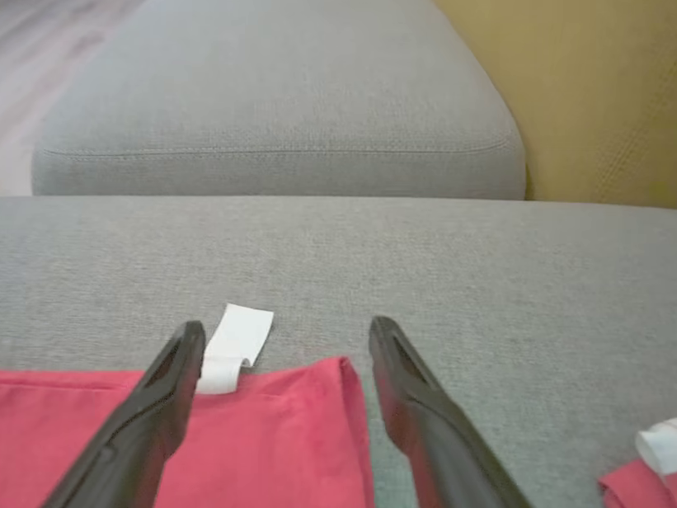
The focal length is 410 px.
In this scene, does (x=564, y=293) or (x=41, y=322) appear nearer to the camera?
(x=41, y=322)

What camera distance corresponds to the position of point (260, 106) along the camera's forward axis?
43.2 centimetres

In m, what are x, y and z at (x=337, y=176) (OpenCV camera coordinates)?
(-0.002, -0.077, 0.420)

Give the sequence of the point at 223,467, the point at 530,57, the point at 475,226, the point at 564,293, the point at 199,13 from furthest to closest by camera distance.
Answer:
the point at 199,13
the point at 530,57
the point at 475,226
the point at 564,293
the point at 223,467

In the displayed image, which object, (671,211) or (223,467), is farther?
(671,211)

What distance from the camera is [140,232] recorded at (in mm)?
257

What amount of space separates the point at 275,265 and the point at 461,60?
1.443 feet

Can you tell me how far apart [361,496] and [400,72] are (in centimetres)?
46.5

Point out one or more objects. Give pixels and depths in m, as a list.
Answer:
- white label [239,342]: 0.186 m
- yellow backrest [660,77]: 0.365 m

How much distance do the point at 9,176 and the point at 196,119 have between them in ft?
2.723

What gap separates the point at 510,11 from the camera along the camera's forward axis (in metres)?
0.570

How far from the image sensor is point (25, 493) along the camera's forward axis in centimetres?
12.3

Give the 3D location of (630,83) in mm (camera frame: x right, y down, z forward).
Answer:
(242, -141, 384)

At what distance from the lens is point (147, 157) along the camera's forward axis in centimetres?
40.0

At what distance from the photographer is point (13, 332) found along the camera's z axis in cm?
18.0

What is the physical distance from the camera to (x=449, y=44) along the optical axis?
1.913 ft

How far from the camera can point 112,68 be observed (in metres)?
0.487

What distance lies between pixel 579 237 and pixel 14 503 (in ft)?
1.086
